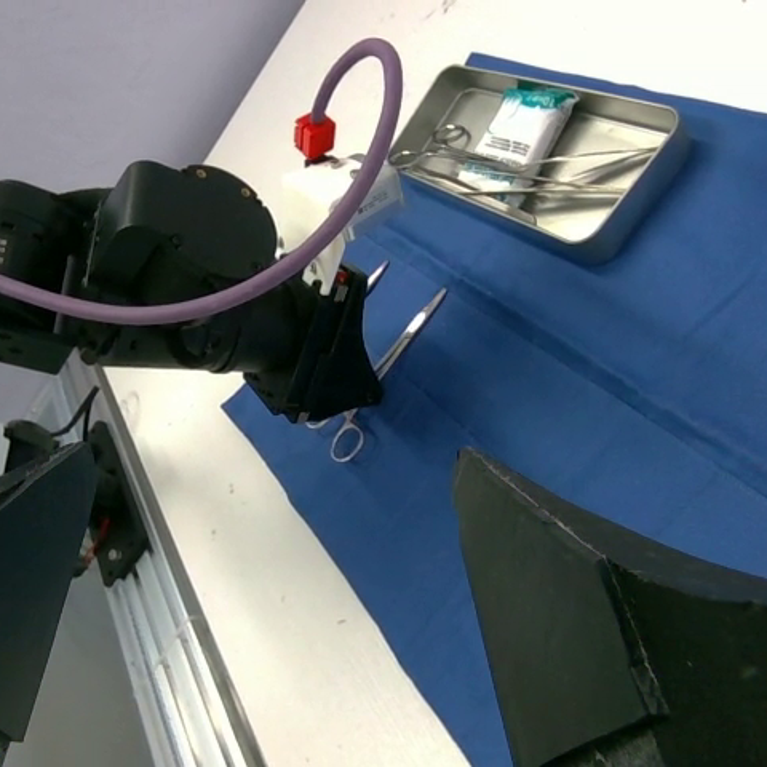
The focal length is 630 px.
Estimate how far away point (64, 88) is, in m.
0.708
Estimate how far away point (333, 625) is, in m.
0.422
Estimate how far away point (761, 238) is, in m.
0.309
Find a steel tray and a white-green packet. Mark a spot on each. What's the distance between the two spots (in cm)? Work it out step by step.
Steel tray: pixel (615, 208), depth: about 34.2 cm
White-green packet: pixel (520, 120), depth: about 41.0 cm
Gap in the image plane: about 8.1 cm
Depth gap = 41.0 - 34.2 = 6.8 cm
Distance = sqrt(gap in the image plane^2 + depth gap^2) = sqrt(8.1^2 + 6.8^2) = 10.6 cm
